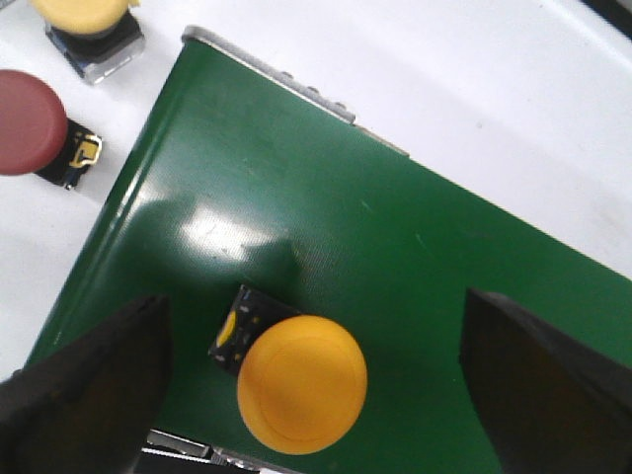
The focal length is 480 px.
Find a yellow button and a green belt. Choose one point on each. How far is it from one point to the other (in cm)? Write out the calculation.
Yellow button: pixel (301, 383), depth ~ 14.6 cm
Green belt: pixel (395, 228), depth ~ 22.6 cm
Difference across the image ~ 6.1 cm
Depth difference = 22.6 - 14.6 = 8.0 cm
Total distance = sqrt(difference across the image**2 + depth difference**2) = sqrt(6.1**2 + 8.0**2) = 10.1 cm
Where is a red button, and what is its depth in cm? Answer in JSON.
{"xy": [28, 119], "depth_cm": 17.6}
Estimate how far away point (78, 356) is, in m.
0.078
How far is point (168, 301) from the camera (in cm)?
10.6
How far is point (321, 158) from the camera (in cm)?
21.5
